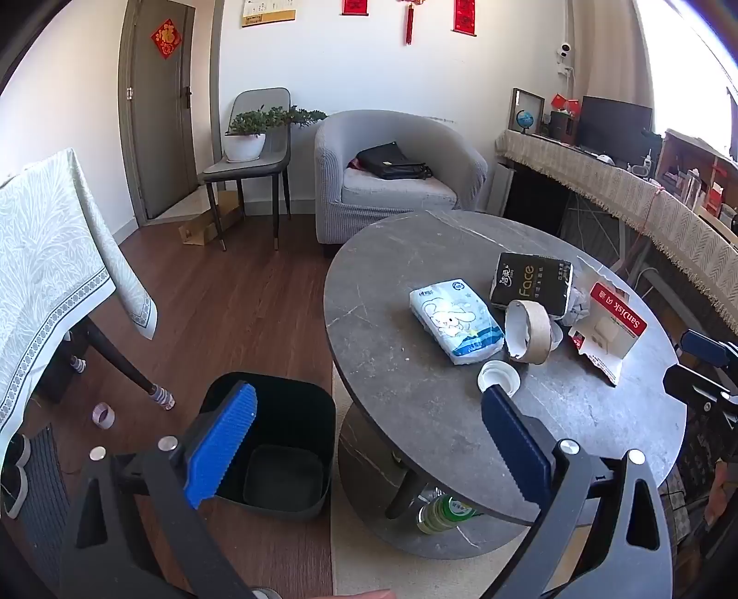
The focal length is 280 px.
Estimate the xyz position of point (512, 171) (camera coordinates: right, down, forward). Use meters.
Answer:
(0.814, -0.748, 1.305)

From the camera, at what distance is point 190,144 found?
1.980 meters

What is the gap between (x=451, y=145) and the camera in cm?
109.7

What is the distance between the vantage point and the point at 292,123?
49.98 inches

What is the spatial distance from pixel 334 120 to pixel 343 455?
131.9cm

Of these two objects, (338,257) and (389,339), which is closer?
(389,339)

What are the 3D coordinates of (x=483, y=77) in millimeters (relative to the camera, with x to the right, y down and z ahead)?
(689, -1347, 1159)

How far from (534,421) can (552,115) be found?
1992mm

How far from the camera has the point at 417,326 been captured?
231 mm

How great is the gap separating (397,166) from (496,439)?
1273 mm

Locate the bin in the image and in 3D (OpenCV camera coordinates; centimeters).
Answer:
(272, 443), at (-22.5, 33.2, 59.9)

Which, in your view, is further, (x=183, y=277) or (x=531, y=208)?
(x=531, y=208)

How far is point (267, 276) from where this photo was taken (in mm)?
1164

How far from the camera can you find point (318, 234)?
3.878 ft

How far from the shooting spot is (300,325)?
95.5 cm

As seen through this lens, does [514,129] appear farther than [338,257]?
Yes

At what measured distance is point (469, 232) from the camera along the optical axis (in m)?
0.389

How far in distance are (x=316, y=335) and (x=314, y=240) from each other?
682 millimetres
